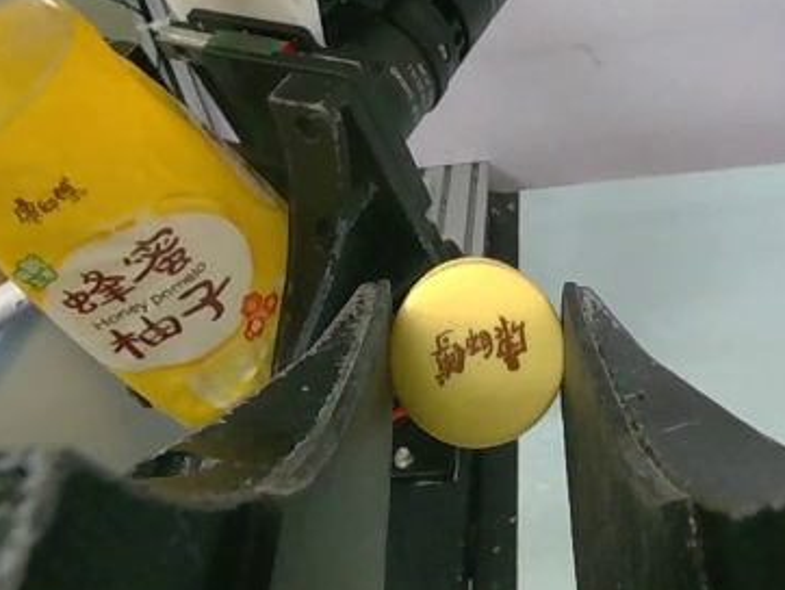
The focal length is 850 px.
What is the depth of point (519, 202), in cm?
86.6
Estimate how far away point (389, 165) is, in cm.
25.7
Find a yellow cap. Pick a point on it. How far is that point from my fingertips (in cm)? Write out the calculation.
Where the fingertips would meet: pixel (481, 301), depth ≈ 14.9 cm
Yellow cap: pixel (475, 330), depth ≈ 12.0 cm
Forward = object depth - fingertip depth = 12.0 - 14.9 = -2.9 cm
Right of the fingertips ≈ -0.1 cm
Down from the fingertips ≈ 0.1 cm
Distance = √(forward² + right² + down²) = √((-2.9)² + (-0.1)² + 0.1²) = 2.9 cm
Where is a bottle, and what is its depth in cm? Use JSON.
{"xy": [81, 178], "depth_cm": 19.8}
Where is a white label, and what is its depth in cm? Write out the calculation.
Location: (148, 296)
Opposite edges: (67, 333), (251, 254)
Apparent size = √((251 - 67)² + (333 - 254)²) = 200 px
True size ≈ 5.1 cm
Depth = focal length · true size / apparent size = 850 · 5.1 / 200 = 21.7 cm
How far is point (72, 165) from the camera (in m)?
0.196
